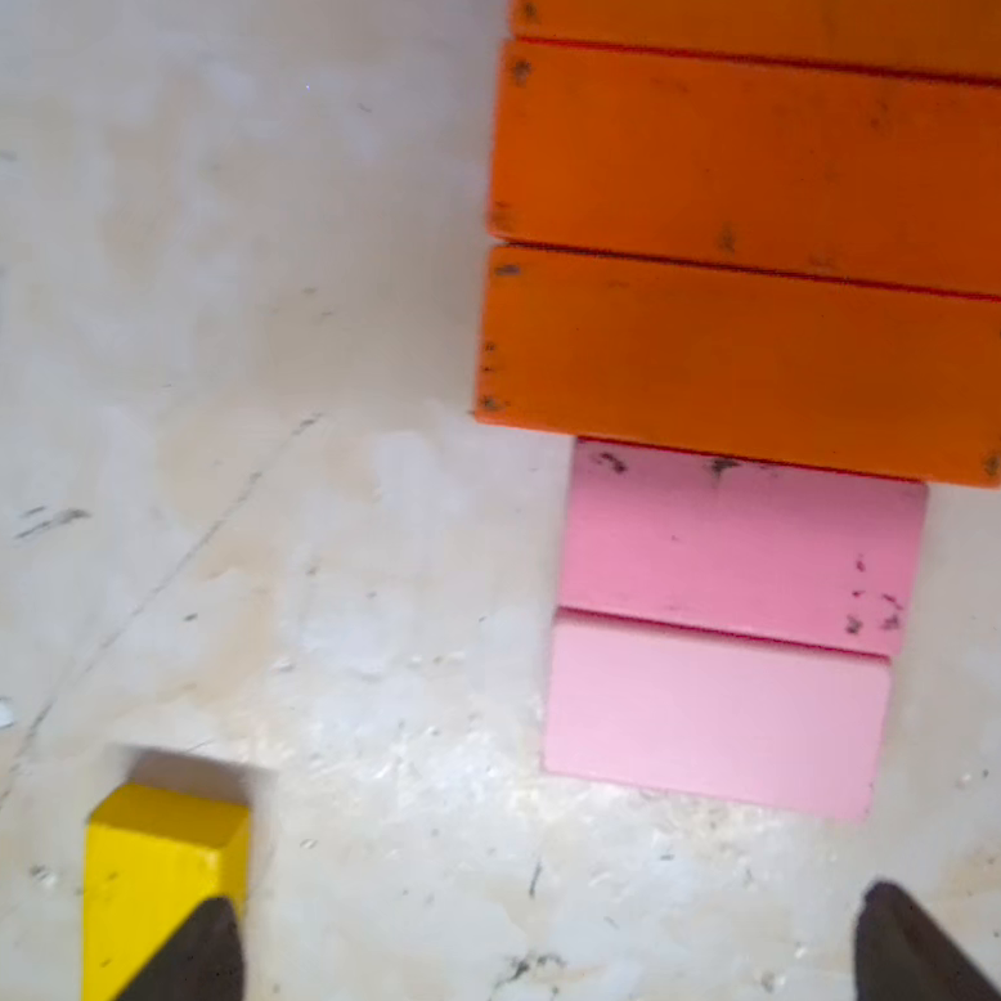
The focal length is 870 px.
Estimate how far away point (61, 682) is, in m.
0.18
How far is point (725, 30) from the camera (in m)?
0.14
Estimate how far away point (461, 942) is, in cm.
18.4
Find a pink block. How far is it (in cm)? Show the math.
Location: (685, 712)
Edge pixels: (548, 692), (880, 741)
Apparent span = sqrt((880 - 548)**2 + (741 - 692)**2) = 336 px
Actual span ~ 6.0 cm
Distance from the camera = focal length * actual span / apparent span = 870 * 6.0 / 336 = 15.5 cm
